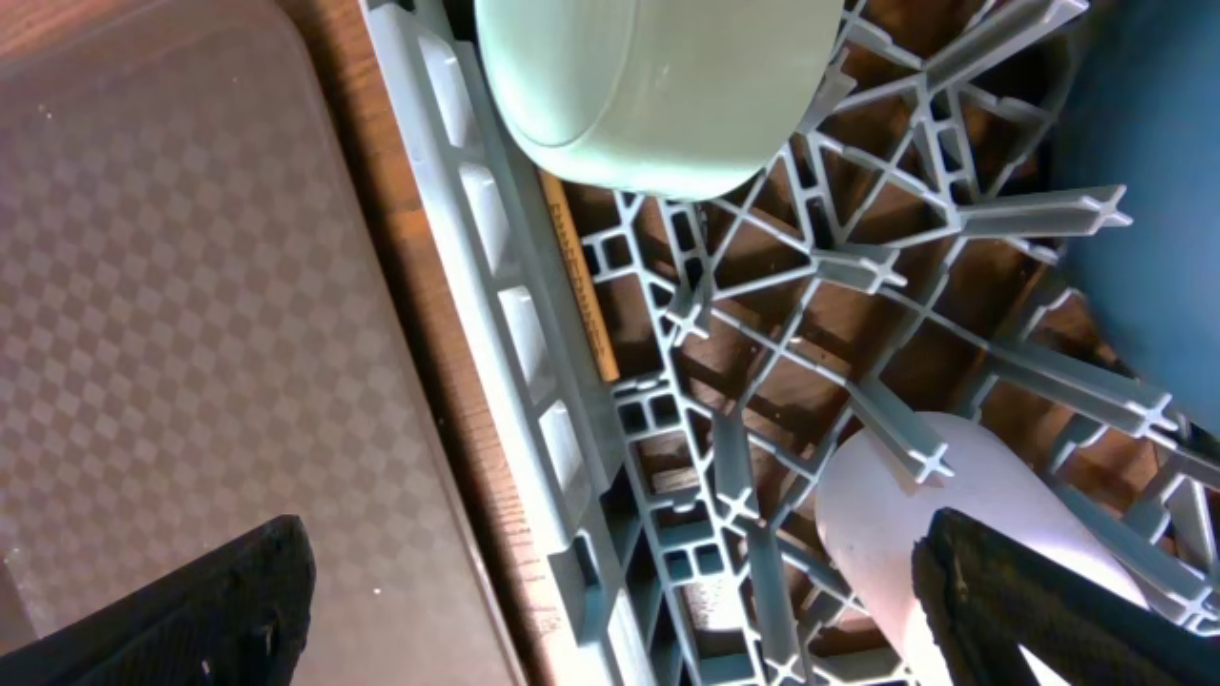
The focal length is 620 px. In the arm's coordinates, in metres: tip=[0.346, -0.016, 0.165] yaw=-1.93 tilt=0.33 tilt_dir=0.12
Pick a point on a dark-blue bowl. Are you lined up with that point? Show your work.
Dark-blue bowl: pixel (1163, 227)
Spot straight below the gripper: (668, 376)
Gap right in the picture ≈ 0.129 m
Gap up in the picture ≈ 0.055 m
Picture right, in the arm's axes = (cos(yaw), sin(yaw)) = (cos(-1.93), sin(-1.93)) = (-0.352, -0.936)
Picture up, in the arm's axes = (-sin(yaw), cos(yaw)) = (0.936, -0.352)
Move = gap right × picture right + gap up × picture up = 0.129 × (-0.352, -0.936) + 0.055 × (0.936, -0.352) = (0.006, -0.140) m
New position = tip + move = (0.346, -0.016) + (0.006, -0.140) = (0.352, -0.156) m
Distance to move = √(0.006² + (-0.140)²) = 0.140 m
Lined up (within 0.02 m)? 0.140 ≥ 0.02, so no
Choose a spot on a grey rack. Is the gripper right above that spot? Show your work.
Grey rack: pixel (477, 343)
Spot straight below the gripper: (668, 376)
Gap right in the picture ≈ -0.048 m
Gap up in the picture ≈ 0.023 m
Picture right, in the arm's axes = (cos(yaw), sin(yaw)) = (cos(-1.93), sin(-1.93)) = (-0.352, -0.936)
Picture up, in the arm's axes = (-sin(yaw), cos(yaw)) = (0.936, -0.352)
Move = gap right × picture right + gap up × picture up = -0.048 × (-0.352, -0.936) + 0.023 × (0.936, -0.352) = (0.038, 0.037) m
New position = tip + move = (0.346, -0.016) + (0.038, 0.037) = (0.384, 0.021) m
Distance to move = √(0.038² + 0.037²) = 0.053 m
Lined up (within 0.02 m)? 0.053 ≥ 0.02, so no
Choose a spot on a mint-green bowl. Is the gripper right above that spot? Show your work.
Mint-green bowl: pixel (649, 86)
Spot straight below the gripper: (668, 376)
Gap right in the picture ≈ 0.001 m
Gap up in the picture ≈ 0.087 m
Picture right, in the arm's axes = (cos(yaw), sin(yaw)) = (cos(-1.93), sin(-1.93)) = (-0.352, -0.936)
Picture up, in the arm's axes = (-sin(yaw), cos(yaw)) = (0.936, -0.352)
Move = gap right × picture right + gap up × picture up = 0.001 × (-0.352, -0.936) + 0.087 × (0.936, -0.352) = (0.081, -0.032) m
New position = tip + move = (0.346, -0.016) + (0.081, -0.032) = (0.427, -0.048) m
Distance to move = √(0.081² + (-0.032)²) = 0.087 m
Lined up (within 0.02 m)? 0.087 ≥ 0.02, so no
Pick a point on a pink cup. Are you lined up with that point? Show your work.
Pink cup: pixel (885, 515)
Spot straight below the gripper: (668, 376)
Gap right in the picture ≈ 0.070 m
Gap up in the picture ≈ -0.030 m
Picture right, in the arm's axes = (cos(yaw), sin(yaw)) = (cos(-1.93), sin(-1.93)) = (-0.352, -0.936)
Picture up, in the arm's axes = (-sin(yaw), cos(yaw)) = (0.936, -0.352)
Move = gap right × picture right + gap up × picture up = 0.070 × (-0.352, -0.936) + (-0.030) × (0.936, -0.352) = (-0.053, -0.055) m
New position = tip + move = (0.346, -0.016) + (-0.053, -0.055) = (0.293, -0.071) m
Distance to move = √((-0.053)² + (-0.055)²) = 0.076 m
Lined up (within 0.02 m)? 0.076 ≥ 0.02, so no
